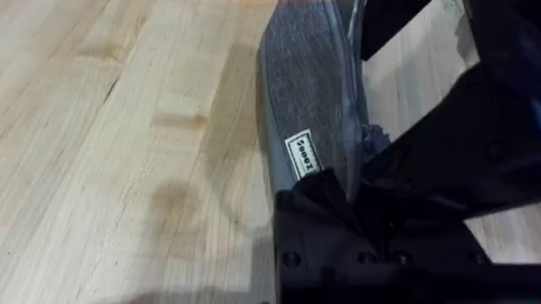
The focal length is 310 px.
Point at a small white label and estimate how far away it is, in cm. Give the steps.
Location: (301, 148)
Opposite edges: (291, 158), (315, 150)
Apparent size = sqrt((315 - 291)**2 + (158 - 150)**2) = 25 px
True size ~ 1.9 cm
Distance = focal length * true size / apparent size = 310 * 1.9 / 25 = 23.6 cm
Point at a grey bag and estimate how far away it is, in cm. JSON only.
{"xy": [316, 117], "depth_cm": 21.6}
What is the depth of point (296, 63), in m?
0.233
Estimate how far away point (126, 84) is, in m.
0.281
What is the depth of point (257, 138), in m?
0.272
